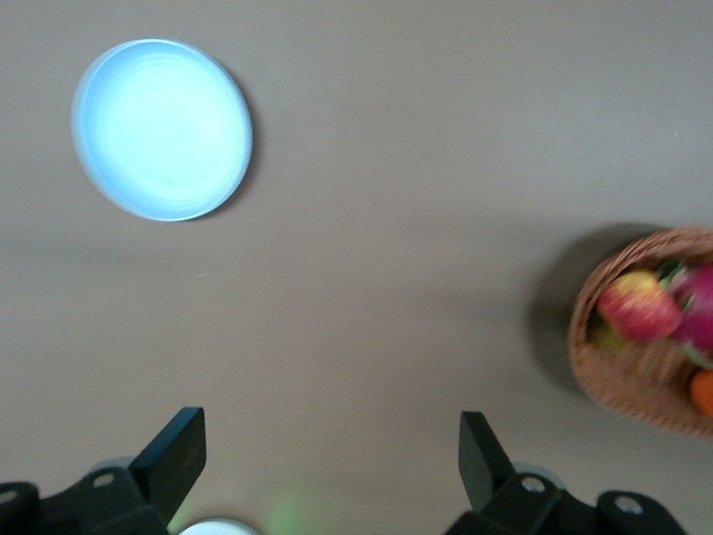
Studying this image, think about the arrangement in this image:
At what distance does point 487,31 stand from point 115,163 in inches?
17.91

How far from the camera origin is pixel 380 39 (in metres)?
0.482

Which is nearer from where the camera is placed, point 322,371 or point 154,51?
point 154,51

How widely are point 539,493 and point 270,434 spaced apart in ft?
1.890

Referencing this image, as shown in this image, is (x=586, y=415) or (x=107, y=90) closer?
(x=107, y=90)

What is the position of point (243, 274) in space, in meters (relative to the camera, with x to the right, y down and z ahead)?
(-0.150, 0.003, 0.556)

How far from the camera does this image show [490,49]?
1.582 ft

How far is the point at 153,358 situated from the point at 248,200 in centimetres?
26.1

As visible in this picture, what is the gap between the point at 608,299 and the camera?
1.516 ft

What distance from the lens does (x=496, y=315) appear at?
0.566 metres

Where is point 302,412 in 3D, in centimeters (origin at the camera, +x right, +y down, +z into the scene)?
(-8.1, 19.9, 60.9)

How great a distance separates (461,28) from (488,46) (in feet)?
0.118

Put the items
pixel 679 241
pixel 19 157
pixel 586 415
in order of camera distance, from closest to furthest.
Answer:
pixel 679 241 → pixel 19 157 → pixel 586 415

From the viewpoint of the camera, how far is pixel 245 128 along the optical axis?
486mm

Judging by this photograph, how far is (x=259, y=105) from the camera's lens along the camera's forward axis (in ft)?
1.646

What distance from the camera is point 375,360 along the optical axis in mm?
586

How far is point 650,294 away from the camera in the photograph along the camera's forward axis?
437 mm

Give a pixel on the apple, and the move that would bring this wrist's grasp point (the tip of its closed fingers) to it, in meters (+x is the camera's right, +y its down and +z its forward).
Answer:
(638,309), offset (0.294, -0.025, 0.271)
